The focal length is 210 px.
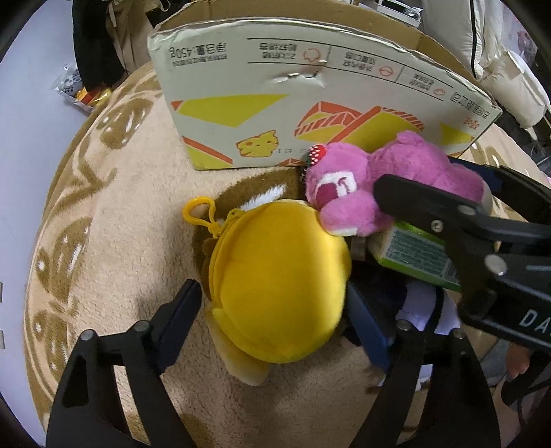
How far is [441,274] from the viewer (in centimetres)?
9.1

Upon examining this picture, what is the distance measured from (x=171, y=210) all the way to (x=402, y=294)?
168 mm

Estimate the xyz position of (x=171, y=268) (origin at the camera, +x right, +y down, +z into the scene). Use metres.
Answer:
(-0.070, 0.031, 0.133)

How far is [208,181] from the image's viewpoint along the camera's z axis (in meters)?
0.156

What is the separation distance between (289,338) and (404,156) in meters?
0.099

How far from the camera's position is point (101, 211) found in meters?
0.148

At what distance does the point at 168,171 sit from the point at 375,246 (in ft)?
0.539

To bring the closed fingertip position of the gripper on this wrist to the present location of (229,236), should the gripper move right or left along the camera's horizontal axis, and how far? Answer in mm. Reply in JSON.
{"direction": "left", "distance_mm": 20}

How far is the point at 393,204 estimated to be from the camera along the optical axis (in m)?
0.084

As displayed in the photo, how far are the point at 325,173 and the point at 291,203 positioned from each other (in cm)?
2.8

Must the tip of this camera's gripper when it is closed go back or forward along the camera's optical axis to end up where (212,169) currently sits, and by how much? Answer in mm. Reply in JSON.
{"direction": "forward", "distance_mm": 29}

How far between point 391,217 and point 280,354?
0.084 m

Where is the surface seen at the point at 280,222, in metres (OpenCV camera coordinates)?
(0.004, -0.001, 0.104)

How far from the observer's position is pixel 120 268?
130mm

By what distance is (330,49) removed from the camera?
0.067m

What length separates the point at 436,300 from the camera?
0.304 feet

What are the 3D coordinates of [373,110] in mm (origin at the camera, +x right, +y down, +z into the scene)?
(60, -68, 103)

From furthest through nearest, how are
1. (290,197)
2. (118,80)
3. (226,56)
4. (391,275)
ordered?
(118,80) → (290,197) → (391,275) → (226,56)

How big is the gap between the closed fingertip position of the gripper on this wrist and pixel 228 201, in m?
0.064

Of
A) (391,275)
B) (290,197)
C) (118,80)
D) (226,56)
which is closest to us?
(226,56)

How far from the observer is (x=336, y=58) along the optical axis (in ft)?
0.235

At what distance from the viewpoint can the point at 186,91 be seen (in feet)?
0.281

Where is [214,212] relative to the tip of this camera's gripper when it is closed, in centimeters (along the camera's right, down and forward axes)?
(-4.0, -4.4, 1.3)

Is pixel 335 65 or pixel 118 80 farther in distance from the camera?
pixel 118 80

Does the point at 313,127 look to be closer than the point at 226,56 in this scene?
No

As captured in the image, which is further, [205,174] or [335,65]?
[205,174]

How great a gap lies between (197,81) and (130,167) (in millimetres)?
130
